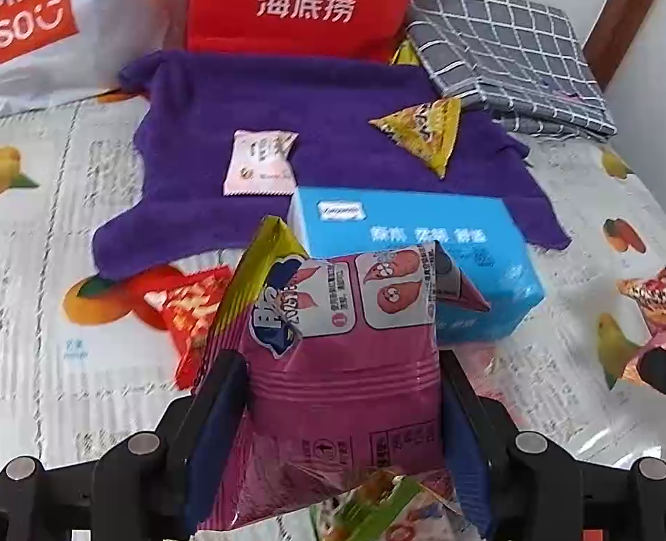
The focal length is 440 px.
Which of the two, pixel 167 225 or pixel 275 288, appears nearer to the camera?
pixel 275 288

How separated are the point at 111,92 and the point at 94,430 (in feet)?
1.069

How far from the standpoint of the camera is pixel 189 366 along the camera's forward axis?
0.223 metres

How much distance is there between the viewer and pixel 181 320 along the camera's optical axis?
228 mm

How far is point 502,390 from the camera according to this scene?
0.271 metres

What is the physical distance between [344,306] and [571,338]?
11.14 inches

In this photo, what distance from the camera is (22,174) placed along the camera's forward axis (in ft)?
0.925

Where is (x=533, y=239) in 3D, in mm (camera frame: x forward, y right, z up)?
(363, 181, 27)

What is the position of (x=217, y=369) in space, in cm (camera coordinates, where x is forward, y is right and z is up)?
(10.5, -2.9, -2.5)

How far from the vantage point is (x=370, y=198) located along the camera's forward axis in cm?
26.4

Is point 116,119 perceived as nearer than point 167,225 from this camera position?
No

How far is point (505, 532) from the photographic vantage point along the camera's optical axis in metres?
0.064

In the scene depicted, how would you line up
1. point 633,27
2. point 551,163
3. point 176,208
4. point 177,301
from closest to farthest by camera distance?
point 177,301, point 176,208, point 551,163, point 633,27

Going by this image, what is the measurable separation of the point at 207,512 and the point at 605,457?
29.9cm

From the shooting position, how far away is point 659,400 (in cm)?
29.1

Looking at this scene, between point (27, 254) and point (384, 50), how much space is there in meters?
0.403

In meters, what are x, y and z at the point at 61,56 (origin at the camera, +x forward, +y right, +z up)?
(0.291, -0.239, 0.183)

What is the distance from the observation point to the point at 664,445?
10.45 inches

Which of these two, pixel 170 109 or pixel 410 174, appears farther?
pixel 410 174

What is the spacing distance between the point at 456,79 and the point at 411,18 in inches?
4.37

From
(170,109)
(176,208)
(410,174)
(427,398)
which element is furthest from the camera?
(410,174)

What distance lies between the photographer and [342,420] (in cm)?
10.4

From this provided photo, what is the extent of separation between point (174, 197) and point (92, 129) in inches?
5.86
